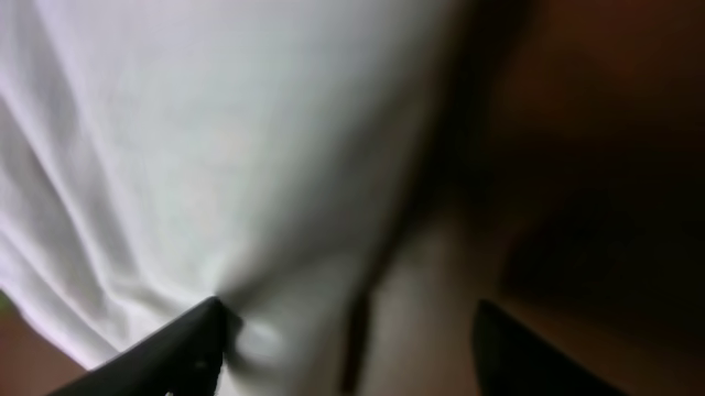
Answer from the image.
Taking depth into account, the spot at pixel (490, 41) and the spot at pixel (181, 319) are 0.099 metres apart.
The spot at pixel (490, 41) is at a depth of 0.090 metres.
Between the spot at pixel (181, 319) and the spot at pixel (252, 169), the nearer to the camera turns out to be the spot at pixel (181, 319).
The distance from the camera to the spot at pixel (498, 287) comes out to 0.106 metres.
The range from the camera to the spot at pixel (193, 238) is 0.121 metres.
